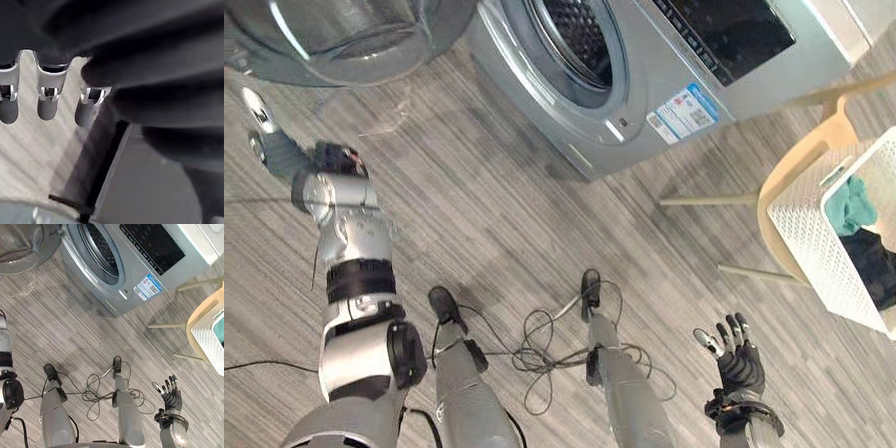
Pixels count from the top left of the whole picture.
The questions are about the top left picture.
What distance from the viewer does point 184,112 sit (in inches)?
2.76

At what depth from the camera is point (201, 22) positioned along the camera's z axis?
5.5 cm

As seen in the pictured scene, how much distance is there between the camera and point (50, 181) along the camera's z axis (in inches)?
39.48

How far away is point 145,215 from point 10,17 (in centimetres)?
89.8

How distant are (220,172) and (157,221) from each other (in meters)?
0.85

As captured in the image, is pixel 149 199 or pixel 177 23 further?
pixel 149 199

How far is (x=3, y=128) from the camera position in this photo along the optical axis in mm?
790

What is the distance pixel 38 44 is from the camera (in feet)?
0.28

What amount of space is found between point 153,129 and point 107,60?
0.119ft

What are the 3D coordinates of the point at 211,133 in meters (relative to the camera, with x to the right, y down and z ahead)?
(0.030, 0.007, 0.086)

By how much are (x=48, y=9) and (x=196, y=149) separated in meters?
0.06

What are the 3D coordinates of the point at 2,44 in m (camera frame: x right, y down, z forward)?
(-0.041, -0.025, 0.093)

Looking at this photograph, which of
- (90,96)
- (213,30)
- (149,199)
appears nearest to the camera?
(213,30)

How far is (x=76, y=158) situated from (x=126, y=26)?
1.15m

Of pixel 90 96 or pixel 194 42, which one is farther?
pixel 90 96

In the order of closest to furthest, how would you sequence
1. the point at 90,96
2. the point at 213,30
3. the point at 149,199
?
the point at 213,30 < the point at 90,96 < the point at 149,199

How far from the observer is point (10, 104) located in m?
0.18

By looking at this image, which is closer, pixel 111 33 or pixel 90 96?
pixel 111 33

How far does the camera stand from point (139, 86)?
7.7 centimetres

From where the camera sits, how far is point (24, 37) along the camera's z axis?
0.273 feet

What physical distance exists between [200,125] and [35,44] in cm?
5.7

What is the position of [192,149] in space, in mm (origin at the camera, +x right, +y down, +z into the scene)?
(26, 13, 89)

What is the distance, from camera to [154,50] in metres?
0.06
